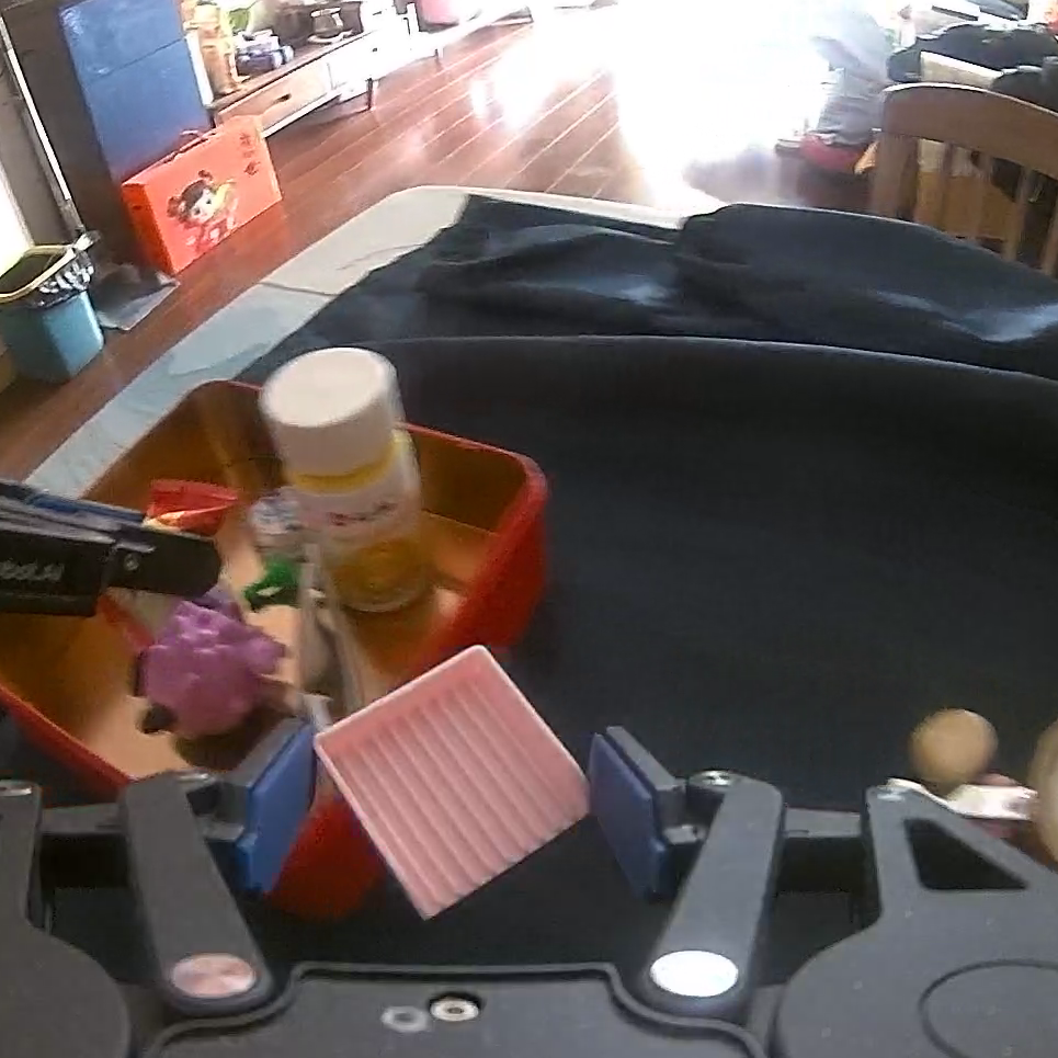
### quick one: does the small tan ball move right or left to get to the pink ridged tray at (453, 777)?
left

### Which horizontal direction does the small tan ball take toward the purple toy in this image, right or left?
left

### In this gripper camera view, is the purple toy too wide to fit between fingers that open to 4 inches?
no

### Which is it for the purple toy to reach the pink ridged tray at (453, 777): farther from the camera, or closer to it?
closer

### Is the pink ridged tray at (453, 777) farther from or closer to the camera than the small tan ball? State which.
closer

